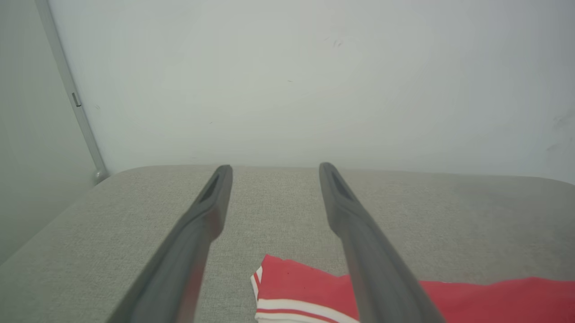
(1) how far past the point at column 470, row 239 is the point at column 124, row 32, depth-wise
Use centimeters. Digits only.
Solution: 21
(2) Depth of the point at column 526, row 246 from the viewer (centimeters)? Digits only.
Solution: 29
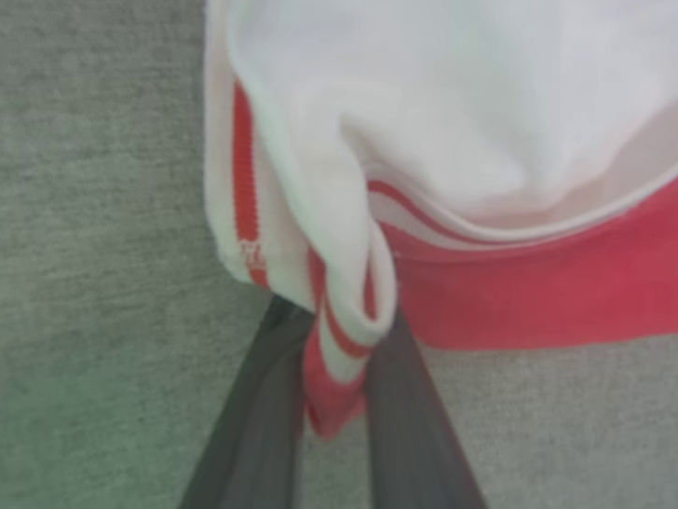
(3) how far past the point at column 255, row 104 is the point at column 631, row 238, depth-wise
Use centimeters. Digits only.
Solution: 3
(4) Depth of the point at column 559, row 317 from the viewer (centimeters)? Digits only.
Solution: 11
